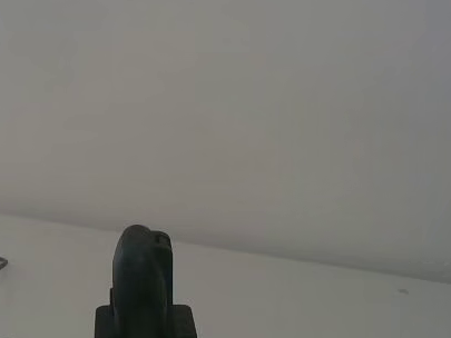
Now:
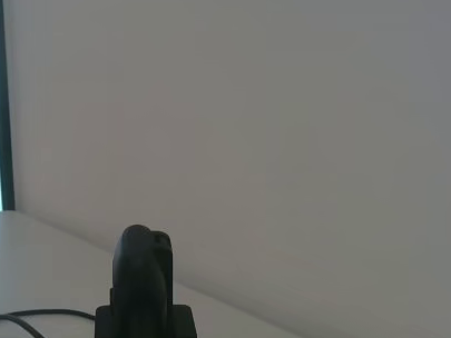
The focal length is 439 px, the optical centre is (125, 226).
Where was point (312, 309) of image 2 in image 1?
[119, 211]
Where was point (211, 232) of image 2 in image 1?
[34, 169]
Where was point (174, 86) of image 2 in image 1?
out of view
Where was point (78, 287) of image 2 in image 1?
out of view
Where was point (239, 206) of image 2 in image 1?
[53, 142]
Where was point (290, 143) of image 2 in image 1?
[80, 87]
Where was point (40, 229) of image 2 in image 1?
out of view
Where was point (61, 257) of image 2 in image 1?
out of view
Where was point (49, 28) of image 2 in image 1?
out of view
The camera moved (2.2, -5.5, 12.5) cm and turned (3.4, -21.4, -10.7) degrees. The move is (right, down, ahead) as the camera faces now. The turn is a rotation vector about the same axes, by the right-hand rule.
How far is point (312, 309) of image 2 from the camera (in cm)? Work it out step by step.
In image 1: (119, 211)
Lens distortion: small
With the camera's turn undone = (119, 211) rotated by (-3.4, 21.4, 10.7) degrees = (290, 252)
Shift in y = 252 − 309 = -57 px
Pixels from centre = 252 − 226 = 26 px
Depth = (focal length × move down − pixels from centre × move ahead) ÷ shift = (439 × (-5.5) − 26 × 12.5) ÷ (-57) = (-2414.5 − 325) ÷ (-57) = -2739.5 ÷ (-57) = 48.1 cm
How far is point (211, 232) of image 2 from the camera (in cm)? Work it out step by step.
In image 1: (34, 169)
Lens distortion: small
With the camera's turn undone = (34, 169) rotated by (-3.4, 21.4, 10.7) degrees = (209, 195)
Shift in y = 195 − 232 = -37 px
Pixels from centre = 195 − 226 = -31 px
Depth = (focal length × move down − pixels from centre × move ahead) ÷ shift = (439 × (-5.5) − (-31) × 12.5) ÷ (-37) = (-2414.5 − (-387.5)) ÷ (-37) = -2027 ÷ (-37) = 54.8 cm
